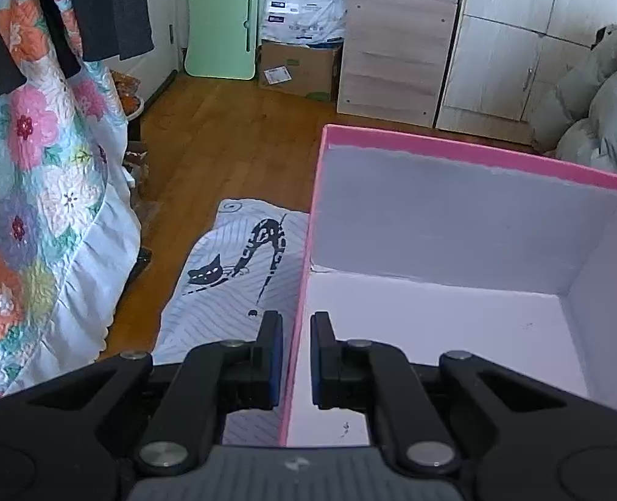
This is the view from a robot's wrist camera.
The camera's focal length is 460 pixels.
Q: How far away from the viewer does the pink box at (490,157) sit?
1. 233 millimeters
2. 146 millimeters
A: 1. 233 millimeters
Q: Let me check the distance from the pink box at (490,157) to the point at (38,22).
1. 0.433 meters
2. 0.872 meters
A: 2. 0.872 meters
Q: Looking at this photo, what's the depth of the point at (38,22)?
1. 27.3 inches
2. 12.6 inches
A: 1. 27.3 inches
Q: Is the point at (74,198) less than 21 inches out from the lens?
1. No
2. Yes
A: 1. No
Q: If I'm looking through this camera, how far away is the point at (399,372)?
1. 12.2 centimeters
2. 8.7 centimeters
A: 2. 8.7 centimeters
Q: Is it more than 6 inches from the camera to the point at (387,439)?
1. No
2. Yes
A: 1. No
